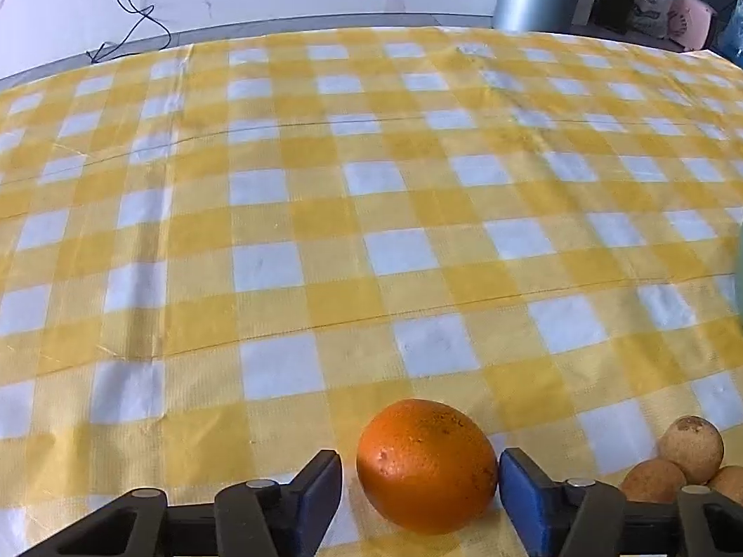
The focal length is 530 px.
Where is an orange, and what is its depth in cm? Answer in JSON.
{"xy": [427, 465], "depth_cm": 13.9}
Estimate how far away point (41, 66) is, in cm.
109.4
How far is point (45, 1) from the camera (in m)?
0.954
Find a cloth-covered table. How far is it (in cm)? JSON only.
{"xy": [274, 183], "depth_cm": 26.0}
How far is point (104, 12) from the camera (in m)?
1.074
